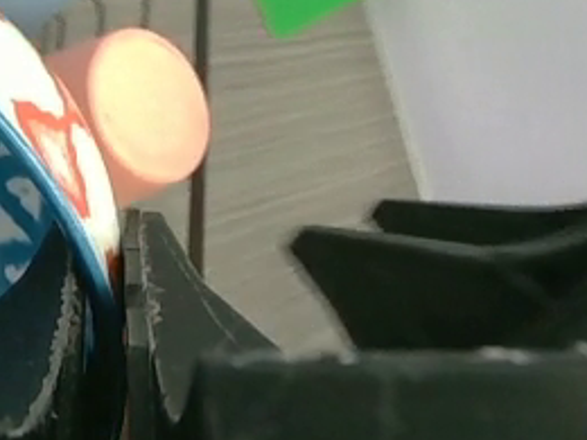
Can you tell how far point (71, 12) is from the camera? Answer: 50.3 cm
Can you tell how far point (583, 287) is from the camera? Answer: 27.4 cm
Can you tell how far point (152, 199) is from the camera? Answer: 52.6 cm
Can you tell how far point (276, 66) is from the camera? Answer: 65.8 cm
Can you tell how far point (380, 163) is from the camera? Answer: 74.5 cm
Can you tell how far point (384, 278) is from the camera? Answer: 31.4 cm
